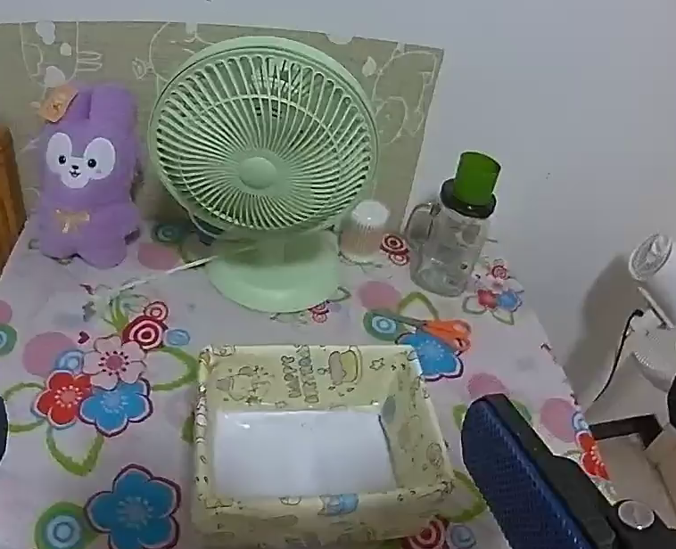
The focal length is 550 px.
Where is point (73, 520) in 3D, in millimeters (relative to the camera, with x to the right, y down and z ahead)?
(-217, 220, 400)

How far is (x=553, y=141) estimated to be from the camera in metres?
0.778

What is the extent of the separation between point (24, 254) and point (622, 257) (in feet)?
3.360

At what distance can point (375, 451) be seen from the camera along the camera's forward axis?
1.698 feet

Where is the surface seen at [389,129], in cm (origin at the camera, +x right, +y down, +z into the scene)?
(7.3, -19.3, 72.3)

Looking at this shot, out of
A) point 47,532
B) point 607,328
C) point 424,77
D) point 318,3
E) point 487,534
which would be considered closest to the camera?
point 47,532

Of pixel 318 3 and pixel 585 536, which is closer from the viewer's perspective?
pixel 585 536

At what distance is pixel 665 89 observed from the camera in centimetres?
74.6

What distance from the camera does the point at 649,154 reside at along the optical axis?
0.824 metres

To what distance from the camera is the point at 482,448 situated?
11.0 centimetres

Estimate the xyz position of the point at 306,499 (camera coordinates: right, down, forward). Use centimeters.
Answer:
(-1.7, 16.1, 37.0)

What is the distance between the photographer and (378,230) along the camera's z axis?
2.371 ft

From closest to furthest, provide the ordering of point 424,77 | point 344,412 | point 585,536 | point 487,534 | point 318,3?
point 585,536 < point 487,534 < point 344,412 < point 318,3 < point 424,77

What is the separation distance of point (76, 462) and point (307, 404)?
0.746 feet

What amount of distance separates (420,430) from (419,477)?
4.1cm

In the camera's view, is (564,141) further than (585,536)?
Yes

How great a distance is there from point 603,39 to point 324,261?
52.0cm

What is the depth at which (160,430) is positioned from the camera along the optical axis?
496 millimetres

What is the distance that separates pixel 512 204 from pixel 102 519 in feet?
2.359

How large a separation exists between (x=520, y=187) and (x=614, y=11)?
0.313m

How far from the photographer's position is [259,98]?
0.434m

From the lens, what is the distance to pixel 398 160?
29.80 inches
